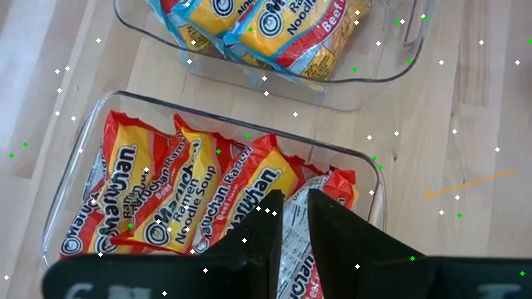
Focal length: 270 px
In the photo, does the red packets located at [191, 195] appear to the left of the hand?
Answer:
Yes
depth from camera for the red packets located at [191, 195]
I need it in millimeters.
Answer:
~222 millimeters
